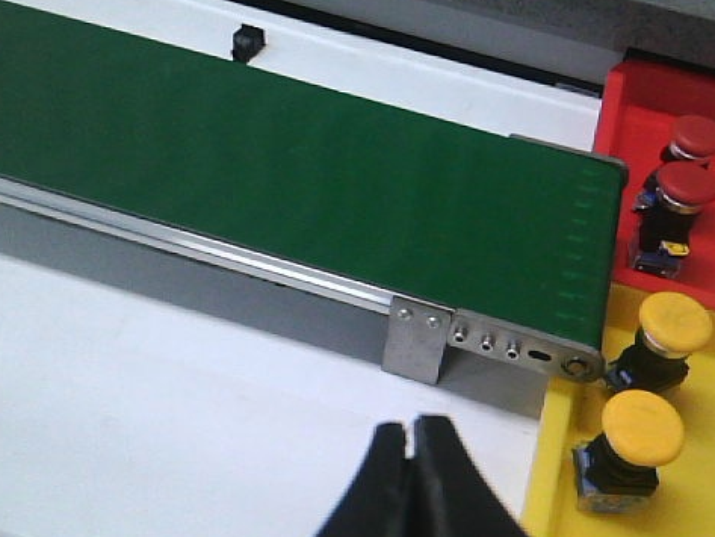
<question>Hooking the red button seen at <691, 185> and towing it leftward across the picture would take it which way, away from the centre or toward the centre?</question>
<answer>Toward the centre.</answer>
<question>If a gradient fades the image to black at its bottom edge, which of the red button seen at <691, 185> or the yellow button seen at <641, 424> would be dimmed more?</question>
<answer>The yellow button.</answer>
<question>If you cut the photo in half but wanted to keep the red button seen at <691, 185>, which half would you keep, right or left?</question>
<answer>Right.</answer>
